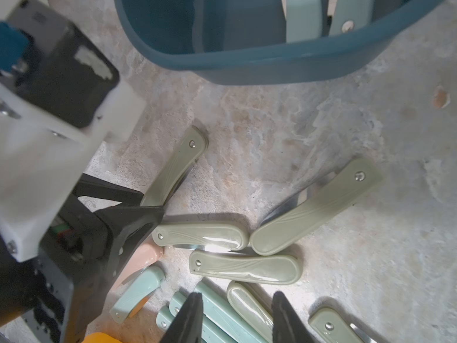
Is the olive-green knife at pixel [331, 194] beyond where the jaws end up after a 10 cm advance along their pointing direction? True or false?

false

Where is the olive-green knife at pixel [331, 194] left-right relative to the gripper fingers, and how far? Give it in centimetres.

right: 6.6

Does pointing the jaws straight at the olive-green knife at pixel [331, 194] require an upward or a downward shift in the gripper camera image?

up

